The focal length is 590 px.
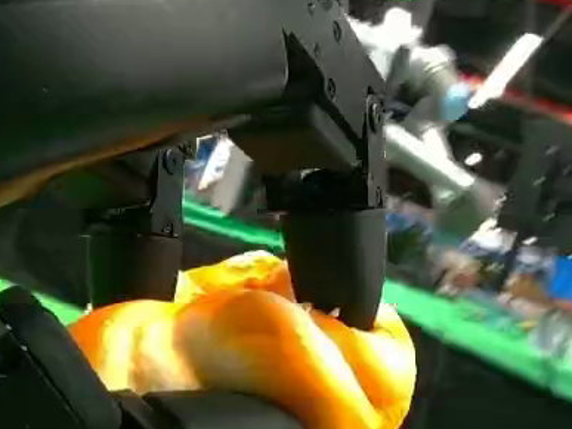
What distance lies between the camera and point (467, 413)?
0.904m

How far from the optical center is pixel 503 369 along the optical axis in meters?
0.905

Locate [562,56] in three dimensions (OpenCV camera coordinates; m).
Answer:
(2.444, -1.395, 5.179)

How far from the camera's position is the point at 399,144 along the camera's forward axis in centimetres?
157.4

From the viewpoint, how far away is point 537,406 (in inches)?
35.30

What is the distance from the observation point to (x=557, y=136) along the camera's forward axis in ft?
7.597

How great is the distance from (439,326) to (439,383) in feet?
0.303

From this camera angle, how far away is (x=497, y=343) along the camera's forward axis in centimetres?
91.3

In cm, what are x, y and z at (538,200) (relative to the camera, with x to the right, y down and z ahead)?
(103.0, -5.7, 235.8)

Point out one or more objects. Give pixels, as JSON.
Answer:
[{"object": "bread", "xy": [260, 376]}]

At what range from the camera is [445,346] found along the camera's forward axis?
2.996ft

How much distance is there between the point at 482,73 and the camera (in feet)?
17.755

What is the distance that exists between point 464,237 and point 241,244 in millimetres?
913
